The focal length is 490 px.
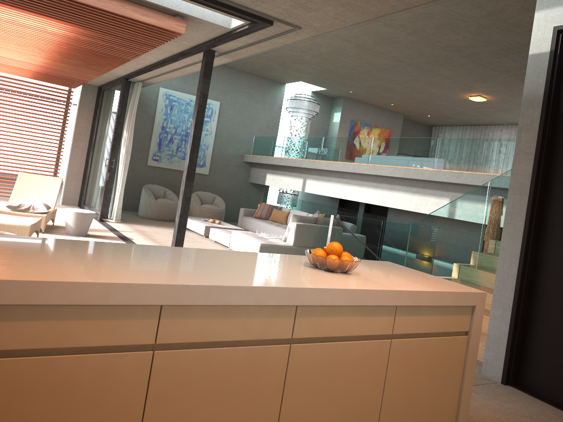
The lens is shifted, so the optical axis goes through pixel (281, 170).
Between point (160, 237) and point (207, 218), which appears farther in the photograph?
point (207, 218)

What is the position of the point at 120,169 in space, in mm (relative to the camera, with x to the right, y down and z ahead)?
(-3375, -15, 10198)

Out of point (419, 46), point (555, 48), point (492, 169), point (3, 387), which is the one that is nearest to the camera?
point (3, 387)

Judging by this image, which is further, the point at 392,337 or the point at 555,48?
the point at 555,48

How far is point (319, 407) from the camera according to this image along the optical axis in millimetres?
2226

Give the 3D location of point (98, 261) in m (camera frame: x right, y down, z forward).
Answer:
(-0.74, 0.37, 1.97)

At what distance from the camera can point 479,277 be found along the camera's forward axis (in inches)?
224

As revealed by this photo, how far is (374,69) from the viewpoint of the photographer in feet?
37.3

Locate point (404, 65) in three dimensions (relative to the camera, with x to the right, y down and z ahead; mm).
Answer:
(2685, -2298, 10615)

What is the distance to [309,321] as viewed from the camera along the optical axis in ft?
7.11

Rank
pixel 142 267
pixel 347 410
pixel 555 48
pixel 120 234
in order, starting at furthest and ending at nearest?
pixel 120 234 → pixel 555 48 → pixel 347 410 → pixel 142 267

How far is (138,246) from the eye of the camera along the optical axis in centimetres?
245

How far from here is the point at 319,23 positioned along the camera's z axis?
4815 mm

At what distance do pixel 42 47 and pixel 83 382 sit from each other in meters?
6.78

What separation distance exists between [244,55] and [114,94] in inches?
190

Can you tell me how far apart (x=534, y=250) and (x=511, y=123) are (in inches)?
488

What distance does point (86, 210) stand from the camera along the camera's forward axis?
26.1 ft

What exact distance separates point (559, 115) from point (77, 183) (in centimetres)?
1061

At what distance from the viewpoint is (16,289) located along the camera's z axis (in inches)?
60.3

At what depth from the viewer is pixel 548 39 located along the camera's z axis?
407 centimetres

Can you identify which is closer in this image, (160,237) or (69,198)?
(160,237)

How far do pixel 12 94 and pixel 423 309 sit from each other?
11.1 meters

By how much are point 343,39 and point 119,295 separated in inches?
338
